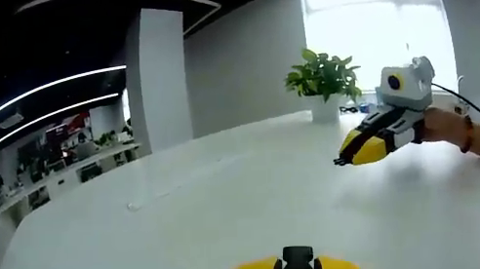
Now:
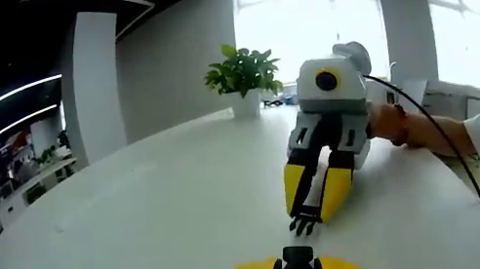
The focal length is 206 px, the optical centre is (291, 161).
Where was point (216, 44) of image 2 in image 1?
[286, 47]
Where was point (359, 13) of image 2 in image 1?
[426, 23]
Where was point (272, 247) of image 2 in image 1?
[401, 238]
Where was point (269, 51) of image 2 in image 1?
[350, 58]
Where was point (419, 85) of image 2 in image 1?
out of view
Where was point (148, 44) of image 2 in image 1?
[217, 43]
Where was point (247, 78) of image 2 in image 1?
[328, 83]
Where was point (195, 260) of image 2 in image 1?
[329, 250]
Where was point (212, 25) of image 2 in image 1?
[282, 29]
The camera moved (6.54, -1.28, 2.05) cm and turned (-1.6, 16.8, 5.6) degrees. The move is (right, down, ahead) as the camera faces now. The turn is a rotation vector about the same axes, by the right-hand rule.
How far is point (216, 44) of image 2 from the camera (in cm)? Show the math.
Same point in image 1: (286, 47)
Lens distortion: too large to triangulate
Depth ~ 204.5 cm
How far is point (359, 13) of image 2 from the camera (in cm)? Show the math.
Same point in image 1: (426, 23)
Lens distortion: too large to triangulate
Depth ~ 170.5 cm
